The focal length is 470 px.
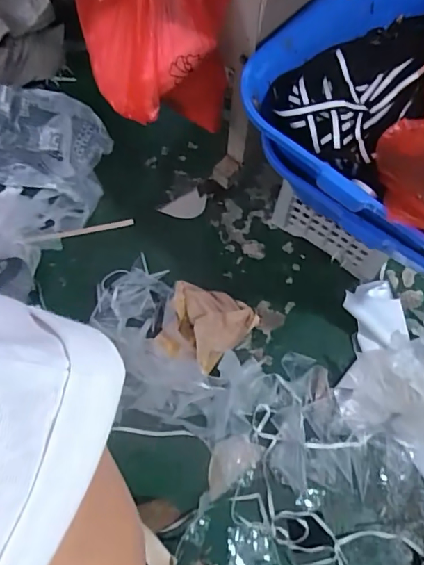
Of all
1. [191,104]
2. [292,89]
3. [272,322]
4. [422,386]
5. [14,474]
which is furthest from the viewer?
[272,322]

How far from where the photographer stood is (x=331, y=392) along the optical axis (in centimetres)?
104.3

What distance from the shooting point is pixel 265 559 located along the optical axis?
0.940 m

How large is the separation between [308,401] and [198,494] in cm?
29.0

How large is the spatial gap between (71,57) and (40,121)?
22.2cm

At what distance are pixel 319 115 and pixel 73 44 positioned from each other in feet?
2.751

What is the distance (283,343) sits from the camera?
1.102 metres

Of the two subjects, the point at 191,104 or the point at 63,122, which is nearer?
the point at 191,104

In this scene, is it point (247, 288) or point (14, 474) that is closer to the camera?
point (14, 474)

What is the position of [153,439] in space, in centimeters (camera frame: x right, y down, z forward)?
(-11.8, 31.9, 101.1)

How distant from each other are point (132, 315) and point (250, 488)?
440mm

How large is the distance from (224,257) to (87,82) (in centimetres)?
62.4

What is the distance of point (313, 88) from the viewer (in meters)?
0.768

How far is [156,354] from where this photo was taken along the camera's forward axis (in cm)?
104.4

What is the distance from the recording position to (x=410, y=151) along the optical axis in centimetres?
67.9

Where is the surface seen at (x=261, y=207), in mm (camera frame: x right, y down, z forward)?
(130, -198, 1205)

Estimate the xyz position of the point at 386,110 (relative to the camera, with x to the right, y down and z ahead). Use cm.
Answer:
(30.2, -29.8, 77.7)

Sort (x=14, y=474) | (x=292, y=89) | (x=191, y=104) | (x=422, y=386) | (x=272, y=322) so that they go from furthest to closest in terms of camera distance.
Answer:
(x=272, y=322), (x=422, y=386), (x=191, y=104), (x=292, y=89), (x=14, y=474)

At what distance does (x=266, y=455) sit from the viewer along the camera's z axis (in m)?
1.005

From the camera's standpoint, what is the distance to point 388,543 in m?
0.945

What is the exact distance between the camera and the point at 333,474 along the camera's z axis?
992 mm

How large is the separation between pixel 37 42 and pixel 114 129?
0.292m

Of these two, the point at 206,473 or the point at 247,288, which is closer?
the point at 206,473
